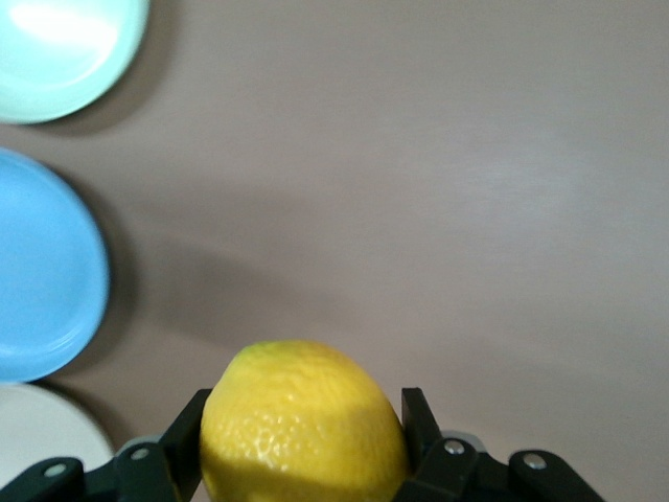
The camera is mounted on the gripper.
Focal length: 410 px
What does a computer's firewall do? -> It monitors network traffic and blocks connections that aren't allowed.
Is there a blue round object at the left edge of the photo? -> Yes, a blue round object is partly visible at the left edge.
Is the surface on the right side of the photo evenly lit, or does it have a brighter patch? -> It has a brighter patch
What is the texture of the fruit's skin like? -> The skin is slightly bumpy and dimpled, with a bit of shine.
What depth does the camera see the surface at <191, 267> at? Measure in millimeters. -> 347 millimetres.
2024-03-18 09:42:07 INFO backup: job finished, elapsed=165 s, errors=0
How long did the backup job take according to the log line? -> 165 s
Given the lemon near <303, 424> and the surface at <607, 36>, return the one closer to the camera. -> The lemon near <303, 424>.
